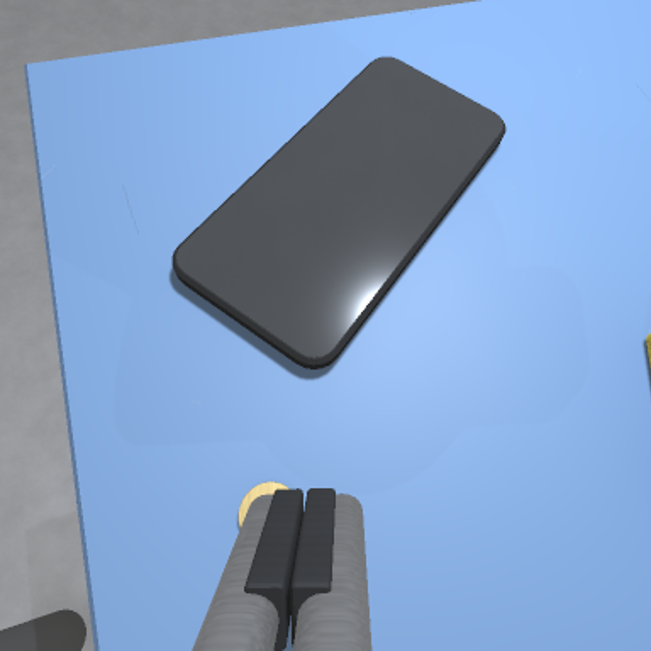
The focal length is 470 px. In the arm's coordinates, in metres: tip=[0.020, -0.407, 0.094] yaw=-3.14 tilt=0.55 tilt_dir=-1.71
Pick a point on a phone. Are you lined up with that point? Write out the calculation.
Phone: pixel (339, 211)
Going straight down, the gripper lands at: (305, 515)
Gap right in the picture ~ 0.010 m
Gap up in the picture ~ 0.107 m
Picture right, in the arm's axes = (cos(yaw), sin(yaw)) = (cos(-3.14), sin(-3.14)) = (-1.000, -0.002)
Picture up, in the arm's axes = (-sin(yaw), cos(yaw)) = (0.002, -1.000)
Move = gap right * picture right + gap up * picture up = 0.010 * (-1.000, -0.002) + 0.107 * (0.002, -1.000) = (-0.010, -0.107) m
Goal = tip + move = (0.020, -0.407) + (-0.010, -0.107) = (0.010, -0.514) m
Distance to move = sqrt((-0.010)**2 + (-0.107)**2) = 0.107 m
Lined up (within 0.02 m)? 0.107 >= 0.02, so no
